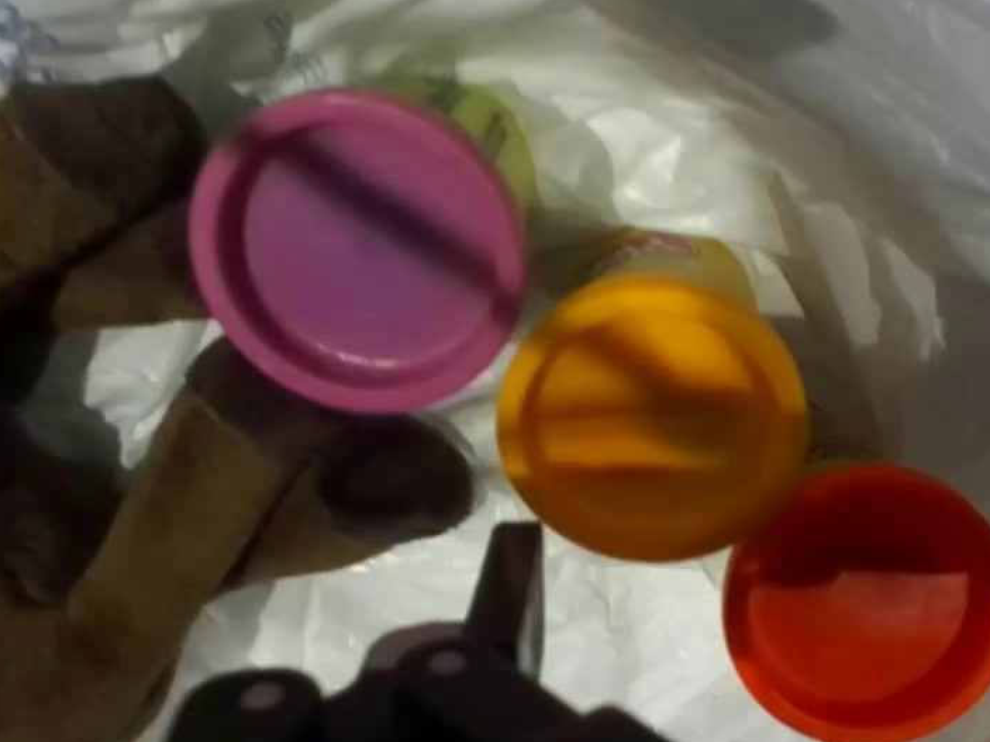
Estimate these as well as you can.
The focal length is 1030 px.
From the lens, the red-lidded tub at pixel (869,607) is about 7.3 inches away.
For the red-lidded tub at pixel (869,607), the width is 2.0 inches.
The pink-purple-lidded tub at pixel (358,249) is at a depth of 6.3 inches.
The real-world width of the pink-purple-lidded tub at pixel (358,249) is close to 2.0 inches.
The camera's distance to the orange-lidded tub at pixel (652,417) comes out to 6.7 inches.
